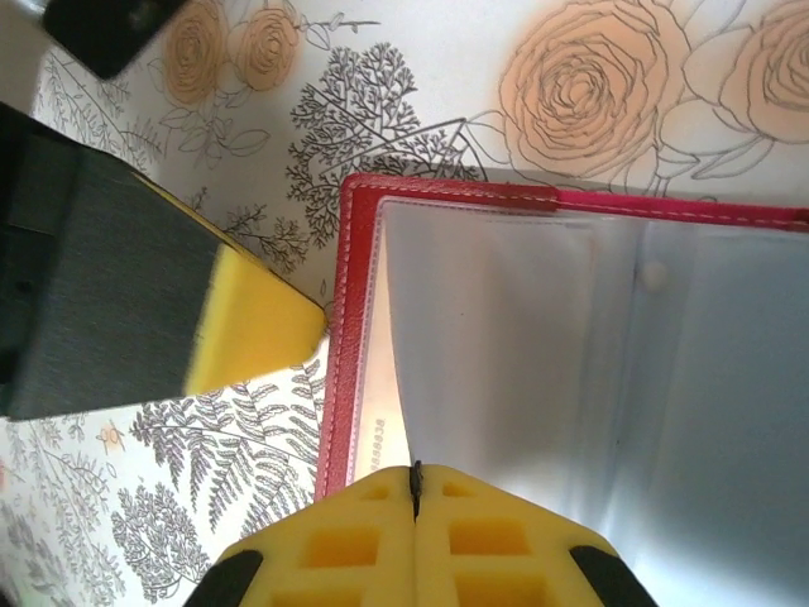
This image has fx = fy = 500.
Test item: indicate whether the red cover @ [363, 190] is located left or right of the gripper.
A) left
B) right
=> A)
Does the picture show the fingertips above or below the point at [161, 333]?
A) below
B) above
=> A)
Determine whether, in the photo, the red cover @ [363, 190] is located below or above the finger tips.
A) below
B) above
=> B)
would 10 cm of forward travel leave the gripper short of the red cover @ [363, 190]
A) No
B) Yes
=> A)
